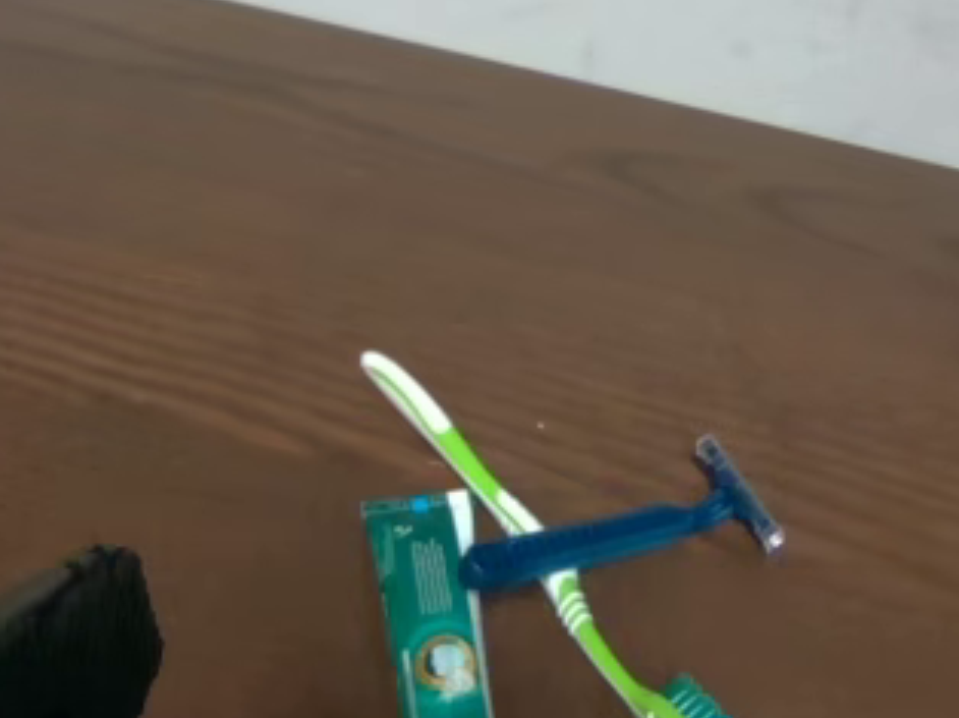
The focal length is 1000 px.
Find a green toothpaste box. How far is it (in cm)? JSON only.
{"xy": [419, 527], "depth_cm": 29.3}
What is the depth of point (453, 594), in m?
0.269
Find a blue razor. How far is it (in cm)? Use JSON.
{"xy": [514, 560], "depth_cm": 28.5}
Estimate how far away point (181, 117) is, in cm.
49.2
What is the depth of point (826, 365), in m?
0.422
